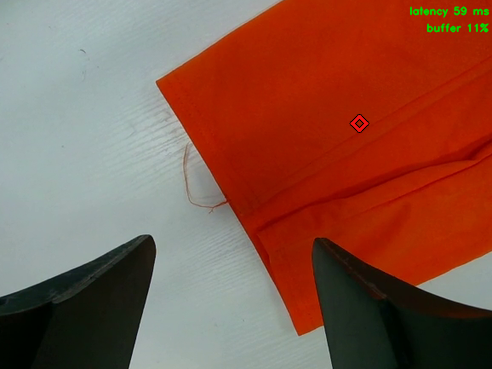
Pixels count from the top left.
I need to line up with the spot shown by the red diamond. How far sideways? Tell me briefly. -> 9.2 cm to the right.
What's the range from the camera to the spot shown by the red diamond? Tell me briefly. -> 25.1 cm or so.
